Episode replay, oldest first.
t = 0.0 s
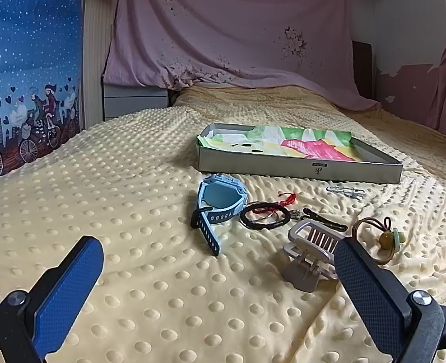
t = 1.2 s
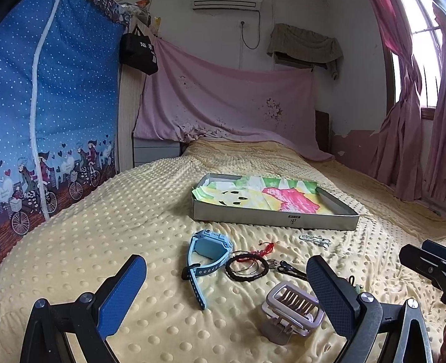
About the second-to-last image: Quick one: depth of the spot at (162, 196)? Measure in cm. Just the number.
32.3
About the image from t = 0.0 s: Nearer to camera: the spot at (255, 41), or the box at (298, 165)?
box at (298, 165)
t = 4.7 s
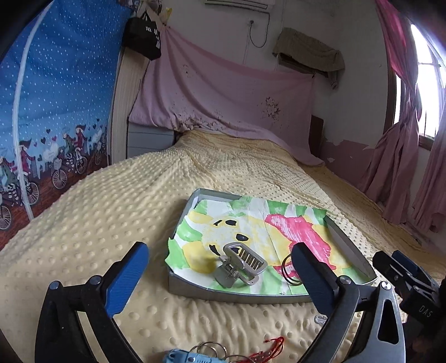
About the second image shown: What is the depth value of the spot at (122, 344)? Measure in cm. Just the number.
11.0
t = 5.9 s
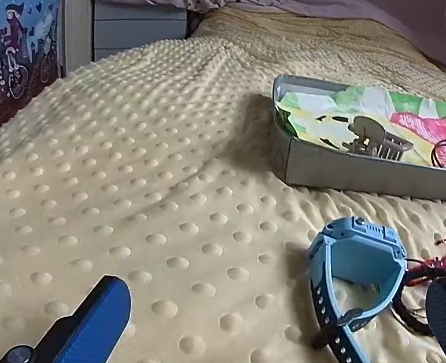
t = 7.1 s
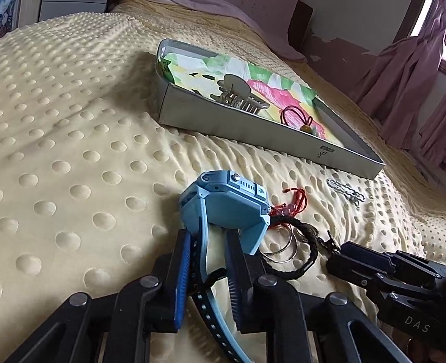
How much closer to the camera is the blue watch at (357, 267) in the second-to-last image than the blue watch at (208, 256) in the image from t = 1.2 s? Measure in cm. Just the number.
6.5
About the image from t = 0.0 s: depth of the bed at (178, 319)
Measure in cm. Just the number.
18.7
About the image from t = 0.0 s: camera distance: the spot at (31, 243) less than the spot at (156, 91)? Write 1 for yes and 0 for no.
1
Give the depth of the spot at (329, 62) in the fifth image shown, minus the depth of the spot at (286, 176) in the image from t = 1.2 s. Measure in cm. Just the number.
67.3
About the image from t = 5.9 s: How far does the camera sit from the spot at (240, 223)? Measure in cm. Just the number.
21.9
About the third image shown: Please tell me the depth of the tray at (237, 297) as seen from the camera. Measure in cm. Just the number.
16.0
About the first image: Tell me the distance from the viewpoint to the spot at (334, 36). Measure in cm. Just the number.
174.0
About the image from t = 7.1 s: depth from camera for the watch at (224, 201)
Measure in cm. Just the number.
13.2
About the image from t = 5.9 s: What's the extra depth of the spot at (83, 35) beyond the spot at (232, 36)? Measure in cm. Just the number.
34.9
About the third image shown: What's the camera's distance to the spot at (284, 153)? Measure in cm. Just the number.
124.2
